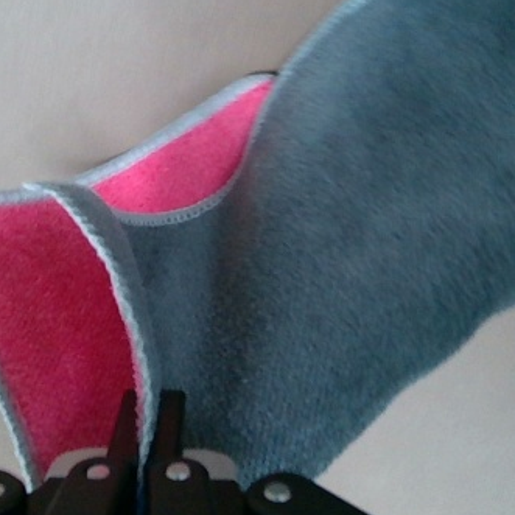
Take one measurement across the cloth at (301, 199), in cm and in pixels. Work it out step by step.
Actual size ≈ 12.1 cm
Opposite edges: (243, 79), (397, 393)
Size in pixels = √((397 − 243)² + (393 − 79)²) = 350 px
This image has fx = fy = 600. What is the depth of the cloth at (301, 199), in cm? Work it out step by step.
Distance = focal length × actual size / size in pixels = 600 × 12.1 / 350 = 20.7 cm
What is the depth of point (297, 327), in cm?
19.1
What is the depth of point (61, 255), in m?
0.175
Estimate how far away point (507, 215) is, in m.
0.212
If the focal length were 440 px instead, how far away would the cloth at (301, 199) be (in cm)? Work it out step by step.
Distance = focal length × actual size / size in pixels = 440 × 12.1 / 350 = 15.2 cm
